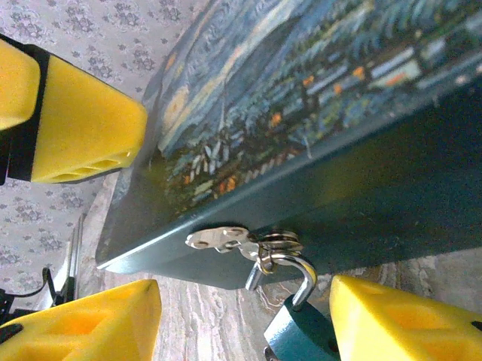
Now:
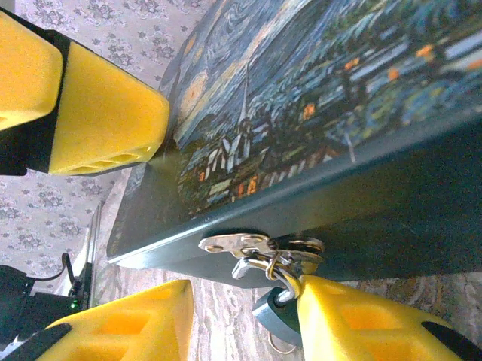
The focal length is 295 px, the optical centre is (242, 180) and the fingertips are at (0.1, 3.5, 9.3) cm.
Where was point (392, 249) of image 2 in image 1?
[353, 241]
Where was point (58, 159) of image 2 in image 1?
[40, 167]
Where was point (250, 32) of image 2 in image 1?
[226, 52]
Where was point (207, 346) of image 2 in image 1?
[194, 348]
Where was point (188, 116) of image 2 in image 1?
[172, 127]
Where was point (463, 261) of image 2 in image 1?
[413, 249]
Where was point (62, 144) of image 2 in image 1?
[44, 152]
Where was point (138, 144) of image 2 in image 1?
[119, 149]
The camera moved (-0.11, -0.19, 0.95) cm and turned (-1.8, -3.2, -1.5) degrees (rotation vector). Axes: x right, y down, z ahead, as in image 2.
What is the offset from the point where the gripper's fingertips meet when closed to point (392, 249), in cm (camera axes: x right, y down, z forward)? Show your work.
Same point in image 1: (353, 241)
Lens distortion: small
With the camera's turn undone = (353, 241) rotated by (1.8, 3.2, 1.5) degrees = (370, 236)
Shift in x = 370 - 392 = -22 px
Pixels from centre = 370 - 242 = 128 px
Depth = (focal length × move right - pixels from centre × move ahead) / shift = (295 × (-0.11) - 128 × 0.95) / (-22) = (-32.45 - 121.6) / (-22) = -154.05 / (-22) = 7.0 cm
Right of the camera = (x - centre x) × depth / focal length = (392 - 242) × 7.0 / 295 = 3.6 cm
Down from the camera = (y - centre y) × depth / focal length = (249 - 180) × 7.0 / 295 = 1.6 cm
From the fingertips = (right, down, depth) - fingertips = (3.6, 1.6, 7.0) - (0.1, 3.5, 9.3) = (3.5, -1.9, -2.3) cm
If I closed now, would that point be between the fingertips? no
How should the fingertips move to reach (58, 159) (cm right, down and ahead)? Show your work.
Same point in image 1: (40, 167)
Lens distortion: small
With the camera's turn undone = (40, 167) rotated by (1.8, 3.2, 1.5) degrees = (63, 153)
Shift in y = 153 - 159 = -6 px, too small to triangulate
Estimated depth ≈ 12.5 cm
Right of the camera = (x - centre x) × depth / focal length = (58 - 242) × 12.5 / 295 = -7.8 cm
Down from the camera = (y - centre y) × depth / focal length = (159 - 180) × 12.5 / 295 = -0.9 cm
From the fingertips = (right, down, depth) - fingertips = (-7.8, -0.9, 12.5) - (0.1, 3.5, 9.3) = (-7.9, -4.4, 3.2) cm
If I closed now, would that point be between the fingertips? no
